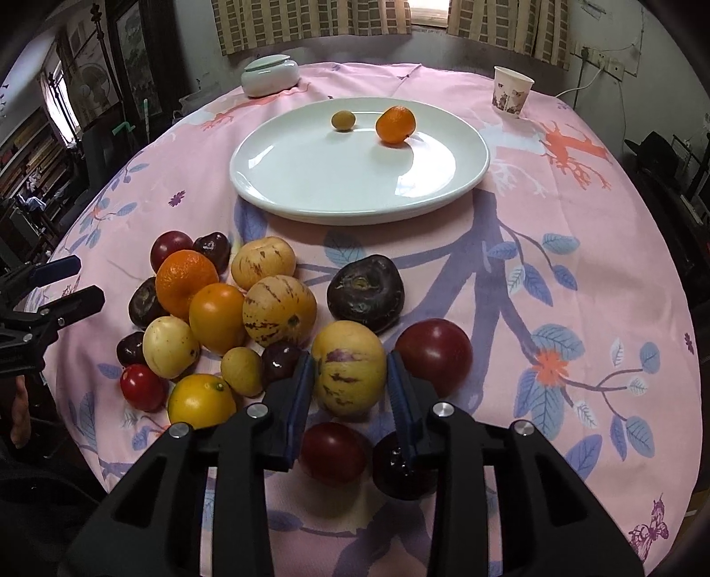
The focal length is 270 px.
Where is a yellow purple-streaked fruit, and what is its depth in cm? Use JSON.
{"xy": [349, 382], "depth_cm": 10.5}
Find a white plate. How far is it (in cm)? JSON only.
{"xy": [311, 178], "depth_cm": 24.3}
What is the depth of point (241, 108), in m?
0.442
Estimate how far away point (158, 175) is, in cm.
31.4
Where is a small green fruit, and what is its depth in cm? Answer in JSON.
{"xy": [343, 120], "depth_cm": 28.3}
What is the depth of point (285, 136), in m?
0.288
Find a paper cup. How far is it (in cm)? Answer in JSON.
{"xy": [511, 91], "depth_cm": 29.6}
